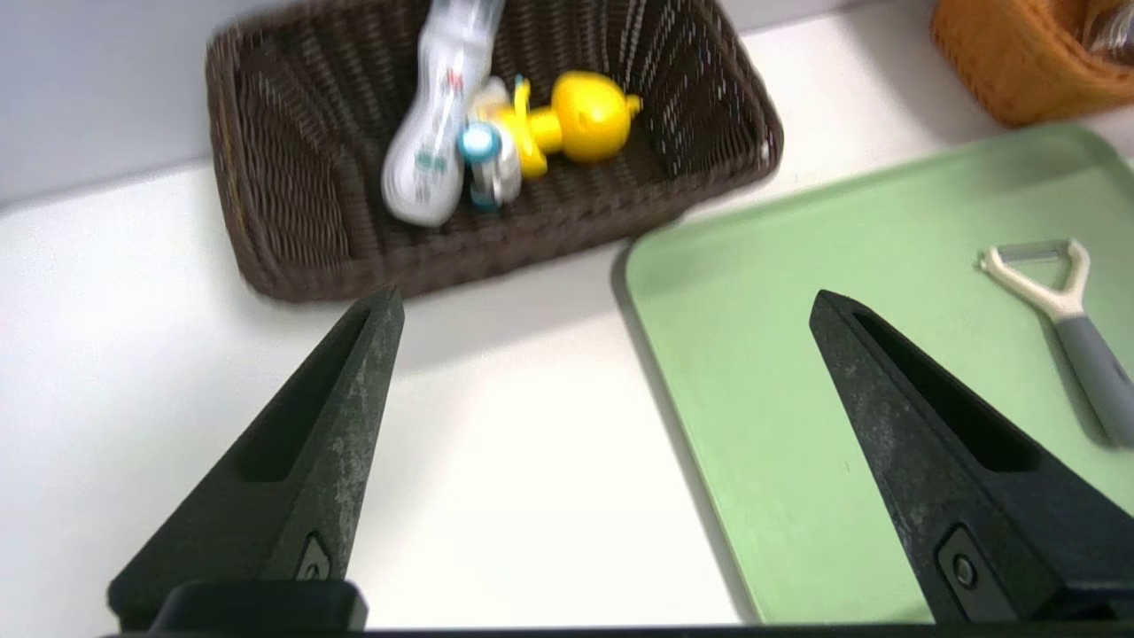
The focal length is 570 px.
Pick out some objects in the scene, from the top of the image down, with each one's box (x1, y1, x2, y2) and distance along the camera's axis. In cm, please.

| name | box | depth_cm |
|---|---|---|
| dark brown wicker basket | [206, 0, 783, 301] | 37.7 |
| orange wicker basket | [932, 0, 1134, 127] | 38.9 |
| yellow plastic toy | [479, 71, 641, 179] | 36.9 |
| green cutting board | [626, 125, 1134, 623] | 38.0 |
| gray vegetable peeler | [980, 239, 1134, 447] | 34.2 |

